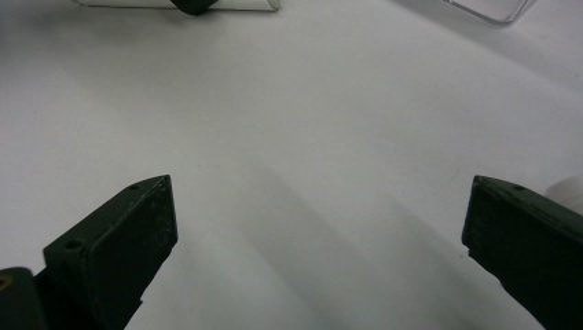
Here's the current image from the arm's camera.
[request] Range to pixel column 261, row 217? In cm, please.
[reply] Looks like 12.8 cm.
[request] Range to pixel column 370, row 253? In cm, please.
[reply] Looks like 11.7 cm.
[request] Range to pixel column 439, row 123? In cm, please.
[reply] Looks like 13.9 cm.
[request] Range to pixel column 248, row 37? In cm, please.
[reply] Looks like 17.6 cm.
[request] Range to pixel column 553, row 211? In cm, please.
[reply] Looks like 6.4 cm.
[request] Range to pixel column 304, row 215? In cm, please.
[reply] Looks like 12.7 cm.
